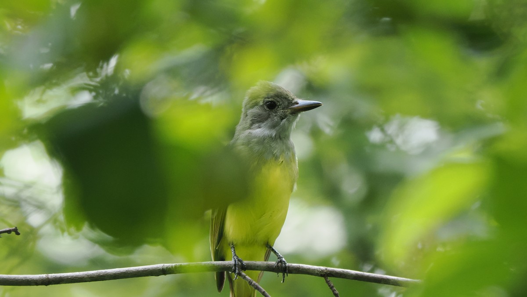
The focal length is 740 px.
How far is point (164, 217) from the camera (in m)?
0.335
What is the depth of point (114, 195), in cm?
33.1
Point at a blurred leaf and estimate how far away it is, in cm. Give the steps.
Pixel: (428, 207)
Edge pixels: (381, 249), (480, 162)
Size in pixels = sqrt((480 - 381)^2 + (249 - 162)^2) = 132 px
Actual size: about 6.5 cm
Distance = focal length * actual size / size in pixels = 740 * 6.5 / 132 = 36.4 cm
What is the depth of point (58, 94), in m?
0.347
